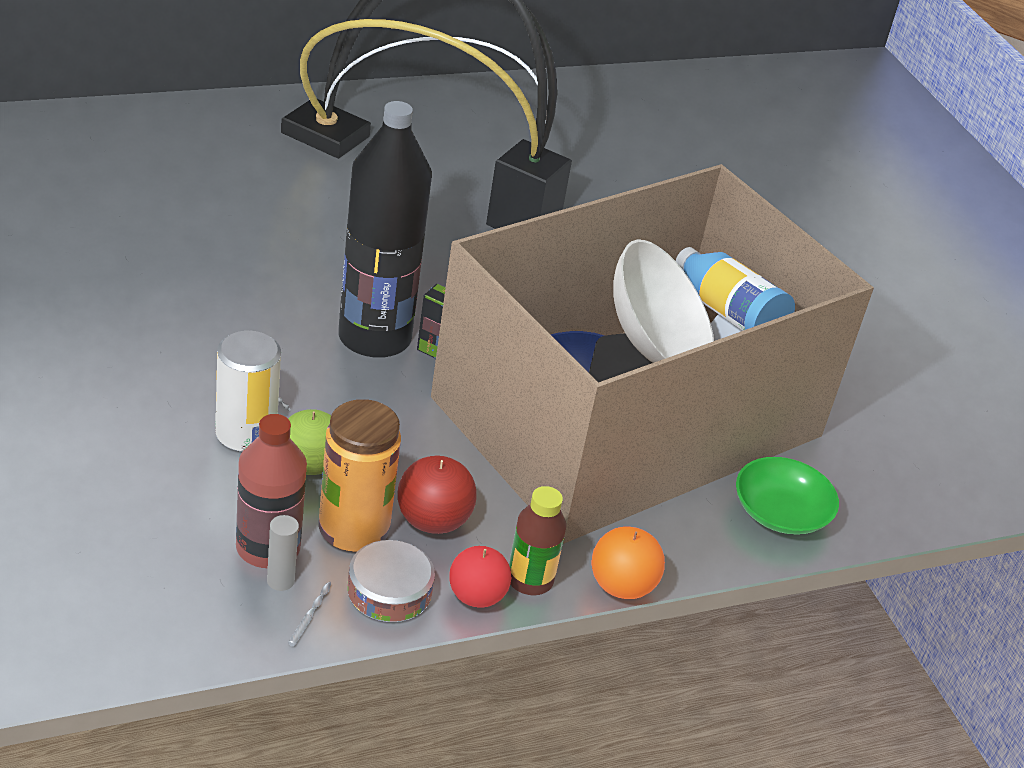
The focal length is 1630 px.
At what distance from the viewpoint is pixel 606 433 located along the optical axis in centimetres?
163.1

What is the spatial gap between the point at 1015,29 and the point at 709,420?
79.02 inches

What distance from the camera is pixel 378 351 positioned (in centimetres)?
189.7

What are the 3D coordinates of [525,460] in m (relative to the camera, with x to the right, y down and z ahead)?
(0.014, 0.081, 1.726)

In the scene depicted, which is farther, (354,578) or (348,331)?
(348,331)

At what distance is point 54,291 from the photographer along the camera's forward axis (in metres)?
1.92

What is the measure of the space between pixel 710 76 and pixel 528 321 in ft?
3.34

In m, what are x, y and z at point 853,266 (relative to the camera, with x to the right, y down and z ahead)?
(0.458, -0.158, 2.180)

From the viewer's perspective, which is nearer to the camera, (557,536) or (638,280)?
(557,536)

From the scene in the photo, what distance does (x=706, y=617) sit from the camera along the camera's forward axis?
9.267ft

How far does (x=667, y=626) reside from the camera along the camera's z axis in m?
2.80

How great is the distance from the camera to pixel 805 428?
1869 millimetres

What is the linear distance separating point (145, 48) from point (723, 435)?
1.00 meters

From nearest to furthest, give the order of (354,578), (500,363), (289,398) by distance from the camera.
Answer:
(354,578) → (500,363) → (289,398)

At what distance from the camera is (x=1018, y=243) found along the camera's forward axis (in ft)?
7.48

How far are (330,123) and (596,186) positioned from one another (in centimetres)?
37.5

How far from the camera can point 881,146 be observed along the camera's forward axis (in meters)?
2.43
